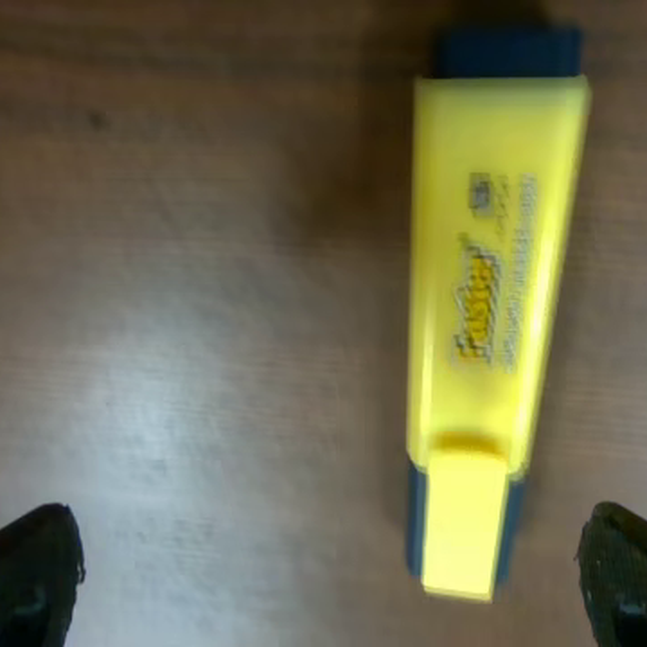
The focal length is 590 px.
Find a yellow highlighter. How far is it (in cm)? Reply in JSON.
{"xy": [502, 99], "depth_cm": 8.6}
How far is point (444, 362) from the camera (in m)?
0.108
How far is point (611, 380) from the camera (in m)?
0.118
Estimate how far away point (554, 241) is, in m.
0.096
